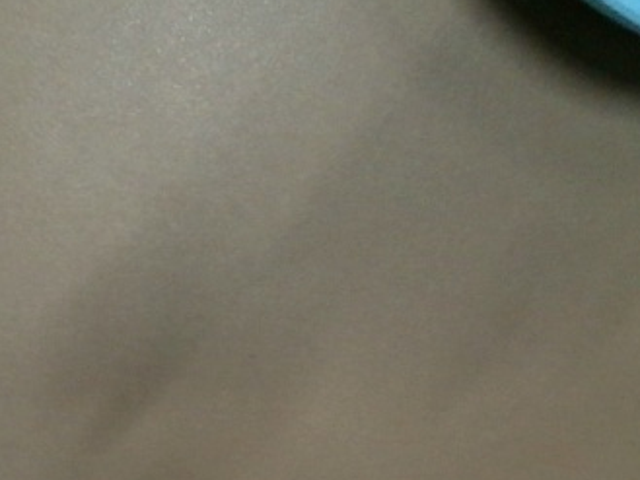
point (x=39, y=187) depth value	204mm
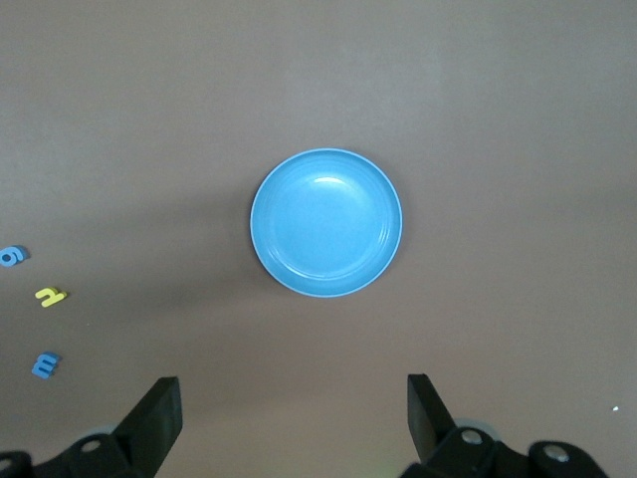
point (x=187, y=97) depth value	477mm
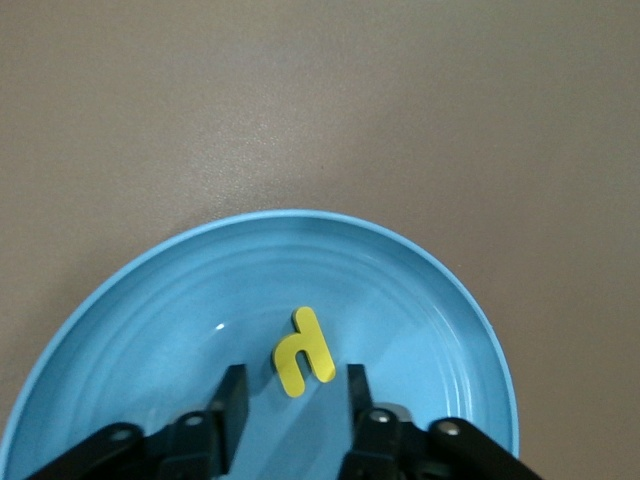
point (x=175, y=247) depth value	140mm
